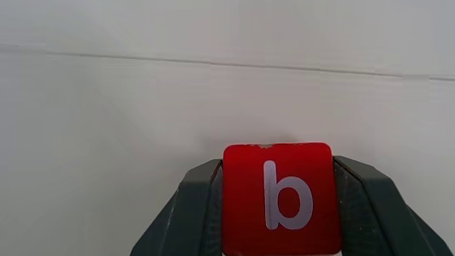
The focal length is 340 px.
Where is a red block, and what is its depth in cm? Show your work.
Position in the image: (279, 186)
Endpoints: (278, 144), (281, 255)
Size in pixels = √((281 − 278)² + (255 − 144)²) = 111 px
Real size ≈ 3.0 cm
Distance from the camera = focal length × real size ÷ size in pixels = 340 × 3.0 ÷ 111 = 9.2 cm
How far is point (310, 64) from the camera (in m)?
0.126
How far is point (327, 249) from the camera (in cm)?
8.7
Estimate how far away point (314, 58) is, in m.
0.127
